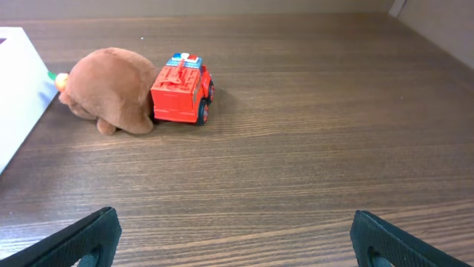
Give me the fingertip distance to the truck at (181, 87). (Unit: centimetres)
=> 19.2
How far forward must the end effector still travel before its fingertips come level with the plush at (115, 88), in centimetres?
=> 18.4
From the wrist cam's point of view, where is the plush at (115, 88) relative to the gripper's aim, horizontally and vertically, in centimetres?
=> 13.2 to the left, then 0.7 up
